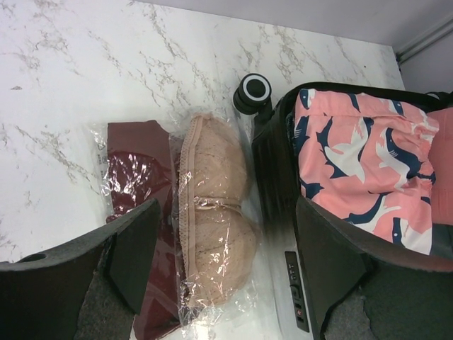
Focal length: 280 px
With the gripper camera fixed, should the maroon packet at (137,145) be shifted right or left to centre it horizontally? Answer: right
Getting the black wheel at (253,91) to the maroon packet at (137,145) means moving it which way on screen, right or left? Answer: left
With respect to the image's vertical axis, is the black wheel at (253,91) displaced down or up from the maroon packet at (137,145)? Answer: up
